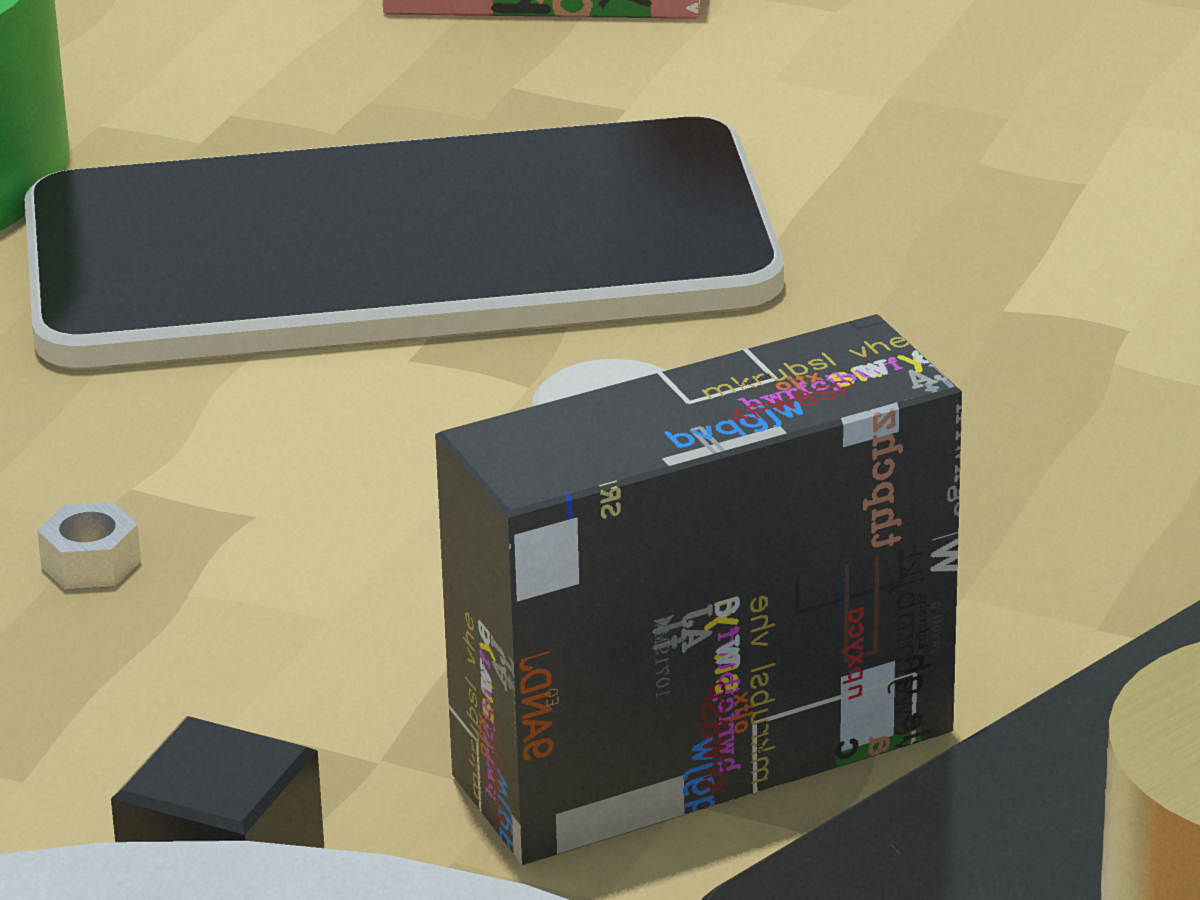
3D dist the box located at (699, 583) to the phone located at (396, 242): 7.8 inches
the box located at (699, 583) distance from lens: 27.8 inches
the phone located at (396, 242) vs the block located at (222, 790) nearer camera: the block
